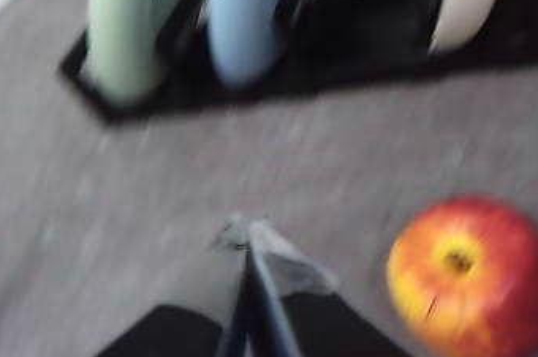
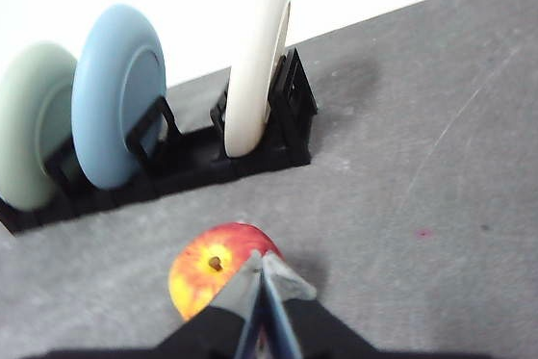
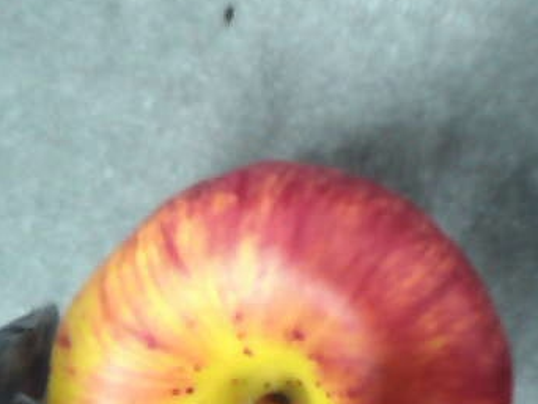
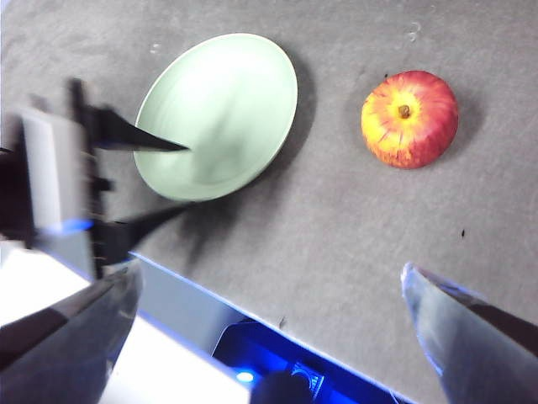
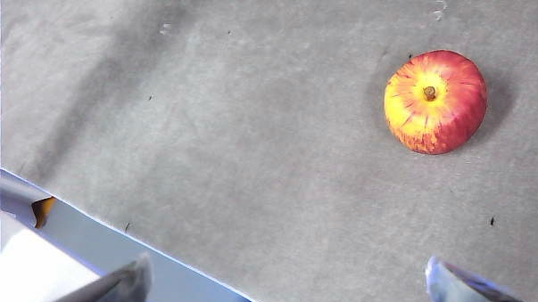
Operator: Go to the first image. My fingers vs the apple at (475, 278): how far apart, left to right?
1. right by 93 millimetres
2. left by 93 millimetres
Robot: 1.
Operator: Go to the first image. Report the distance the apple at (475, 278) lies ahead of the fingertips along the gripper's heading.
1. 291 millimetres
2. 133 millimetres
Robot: 2.
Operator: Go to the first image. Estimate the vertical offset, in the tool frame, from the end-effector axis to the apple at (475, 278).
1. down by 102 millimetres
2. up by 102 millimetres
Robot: 1.
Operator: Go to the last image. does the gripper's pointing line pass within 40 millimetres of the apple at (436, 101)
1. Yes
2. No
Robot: 2.
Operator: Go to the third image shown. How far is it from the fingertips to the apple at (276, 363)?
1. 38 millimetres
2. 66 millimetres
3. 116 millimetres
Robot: 1.
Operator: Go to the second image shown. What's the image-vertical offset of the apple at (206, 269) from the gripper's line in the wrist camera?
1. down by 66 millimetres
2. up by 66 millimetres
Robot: 1.
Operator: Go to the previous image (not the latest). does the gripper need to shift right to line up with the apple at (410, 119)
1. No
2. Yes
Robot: 2.
